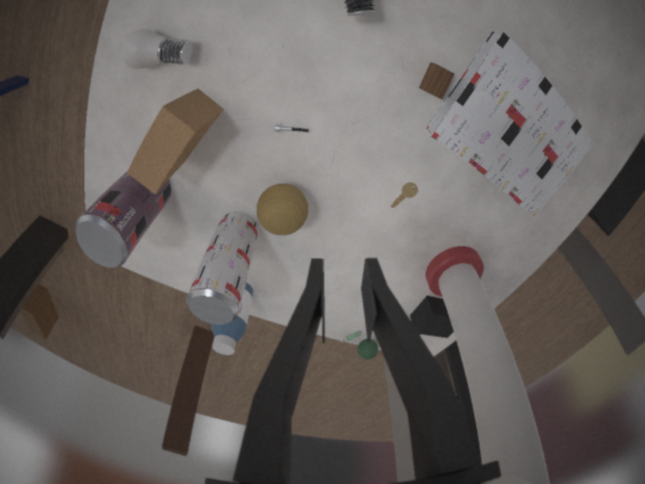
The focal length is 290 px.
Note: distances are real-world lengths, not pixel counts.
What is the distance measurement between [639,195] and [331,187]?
4.634 ft

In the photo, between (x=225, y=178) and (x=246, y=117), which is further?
(x=225, y=178)

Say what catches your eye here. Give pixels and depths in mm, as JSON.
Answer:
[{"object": "block", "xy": [436, 80], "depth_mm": 236}, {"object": "can", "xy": [224, 270], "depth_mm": 270}, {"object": "bulb", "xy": [154, 49], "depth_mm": 196}, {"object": "key", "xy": [406, 193], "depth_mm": 330}, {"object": "ball", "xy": [282, 209], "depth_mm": 287}, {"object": "box", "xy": [172, 138], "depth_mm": 210}]

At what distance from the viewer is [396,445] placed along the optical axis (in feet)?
4.701

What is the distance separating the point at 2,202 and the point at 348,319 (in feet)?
9.065

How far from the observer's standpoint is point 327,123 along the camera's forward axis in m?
0.283

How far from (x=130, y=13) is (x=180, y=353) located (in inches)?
110.67

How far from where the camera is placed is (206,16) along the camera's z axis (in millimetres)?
207

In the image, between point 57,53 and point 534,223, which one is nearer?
point 534,223

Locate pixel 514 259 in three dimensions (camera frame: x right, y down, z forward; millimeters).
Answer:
(309, 28, 402)

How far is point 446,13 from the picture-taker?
0.204 metres

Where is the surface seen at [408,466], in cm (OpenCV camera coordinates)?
(48.3, 125.7, 126.2)

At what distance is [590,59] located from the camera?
0.201 metres

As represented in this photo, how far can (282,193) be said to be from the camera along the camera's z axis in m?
0.290

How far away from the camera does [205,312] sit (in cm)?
26.2

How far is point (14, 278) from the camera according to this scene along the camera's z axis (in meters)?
1.050

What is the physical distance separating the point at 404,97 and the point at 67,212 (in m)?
2.109

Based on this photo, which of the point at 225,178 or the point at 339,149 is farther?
the point at 225,178
